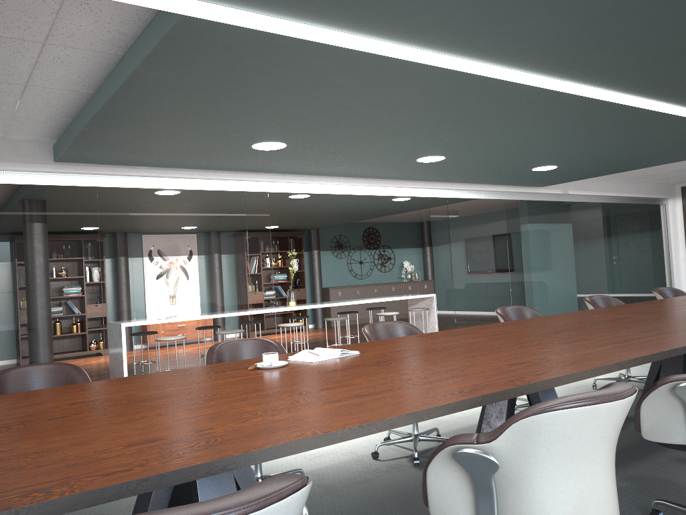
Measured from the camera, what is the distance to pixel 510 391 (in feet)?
5.74

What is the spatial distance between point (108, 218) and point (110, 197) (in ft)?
0.56

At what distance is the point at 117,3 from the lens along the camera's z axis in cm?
234

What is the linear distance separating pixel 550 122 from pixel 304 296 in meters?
8.24

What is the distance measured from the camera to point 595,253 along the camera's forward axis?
27.7 ft

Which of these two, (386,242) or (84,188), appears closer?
(84,188)

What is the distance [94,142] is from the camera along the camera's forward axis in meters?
3.88

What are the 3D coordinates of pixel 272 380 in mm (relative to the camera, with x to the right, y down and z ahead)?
(-255, 443, 2141)

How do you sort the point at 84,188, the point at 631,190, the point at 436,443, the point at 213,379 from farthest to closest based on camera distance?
the point at 631,190 → the point at 84,188 → the point at 436,443 → the point at 213,379

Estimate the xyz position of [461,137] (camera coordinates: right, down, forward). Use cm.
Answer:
(89, -89, 443)

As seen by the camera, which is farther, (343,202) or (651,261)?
(651,261)

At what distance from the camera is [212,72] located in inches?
107

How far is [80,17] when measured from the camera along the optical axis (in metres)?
2.45

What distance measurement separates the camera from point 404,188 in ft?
21.1

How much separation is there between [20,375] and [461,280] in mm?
5137

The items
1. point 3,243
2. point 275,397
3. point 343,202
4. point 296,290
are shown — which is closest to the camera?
point 275,397

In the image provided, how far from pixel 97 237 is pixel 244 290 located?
4.34 feet

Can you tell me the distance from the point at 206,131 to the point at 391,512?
2.49 m

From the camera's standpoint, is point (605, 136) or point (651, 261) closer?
point (605, 136)

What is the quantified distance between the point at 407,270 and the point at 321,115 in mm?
10742

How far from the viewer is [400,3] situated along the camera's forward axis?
2137mm

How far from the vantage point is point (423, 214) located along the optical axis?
40.6ft

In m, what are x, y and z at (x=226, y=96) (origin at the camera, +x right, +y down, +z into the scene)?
(-0.60, -0.84, 3.08)
